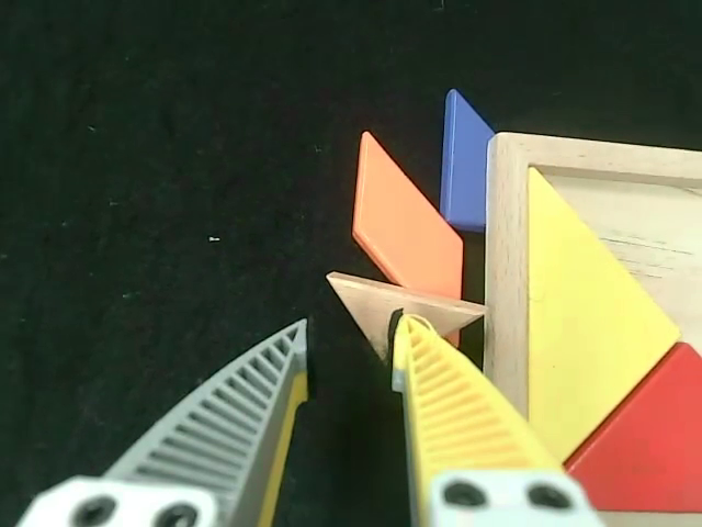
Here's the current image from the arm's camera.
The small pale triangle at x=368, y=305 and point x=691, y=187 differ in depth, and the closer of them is the small pale triangle at x=368, y=305.
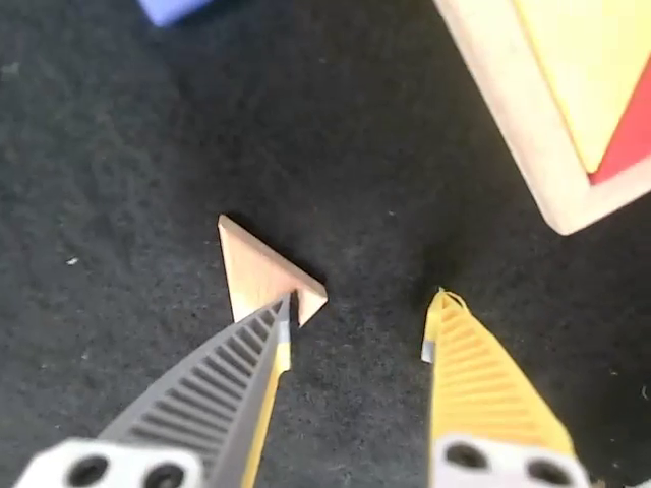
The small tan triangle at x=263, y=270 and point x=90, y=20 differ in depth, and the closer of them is point x=90, y=20.
